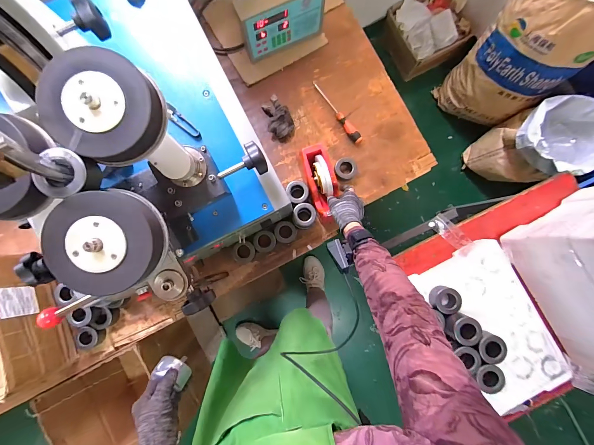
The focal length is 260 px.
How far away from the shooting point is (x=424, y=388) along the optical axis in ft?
0.885

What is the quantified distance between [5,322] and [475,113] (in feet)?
5.877

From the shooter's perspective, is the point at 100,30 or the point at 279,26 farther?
the point at 279,26

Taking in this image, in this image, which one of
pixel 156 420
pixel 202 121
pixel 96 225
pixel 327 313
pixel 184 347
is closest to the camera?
pixel 96 225

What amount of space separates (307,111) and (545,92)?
3.313 feet

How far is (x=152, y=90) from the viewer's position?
0.357 meters

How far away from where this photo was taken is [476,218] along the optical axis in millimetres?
716

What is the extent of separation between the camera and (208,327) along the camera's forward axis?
1.266 meters

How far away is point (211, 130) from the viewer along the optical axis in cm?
54.8

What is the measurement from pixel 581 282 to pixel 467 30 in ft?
4.153

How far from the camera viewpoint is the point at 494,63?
3.508 feet

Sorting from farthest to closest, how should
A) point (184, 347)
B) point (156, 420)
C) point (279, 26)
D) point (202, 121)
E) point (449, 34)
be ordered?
point (449, 34), point (184, 347), point (279, 26), point (202, 121), point (156, 420)

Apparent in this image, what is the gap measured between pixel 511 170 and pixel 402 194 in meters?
0.473

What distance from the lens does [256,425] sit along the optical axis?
44.1cm

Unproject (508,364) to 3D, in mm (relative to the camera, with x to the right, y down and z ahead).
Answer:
(510, 343, 638)

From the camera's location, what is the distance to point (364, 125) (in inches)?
30.34

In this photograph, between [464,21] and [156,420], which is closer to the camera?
[156,420]

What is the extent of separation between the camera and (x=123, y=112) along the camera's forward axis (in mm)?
331

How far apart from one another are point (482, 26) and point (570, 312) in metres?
1.290

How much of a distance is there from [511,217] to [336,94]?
59.6 centimetres

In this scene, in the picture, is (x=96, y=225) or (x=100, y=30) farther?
(x=100, y=30)

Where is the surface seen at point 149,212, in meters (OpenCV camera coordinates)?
(-0.202, -0.014, 0.364)

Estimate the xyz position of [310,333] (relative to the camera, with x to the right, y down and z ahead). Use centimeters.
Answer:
(3.7, 29.7, 71.0)
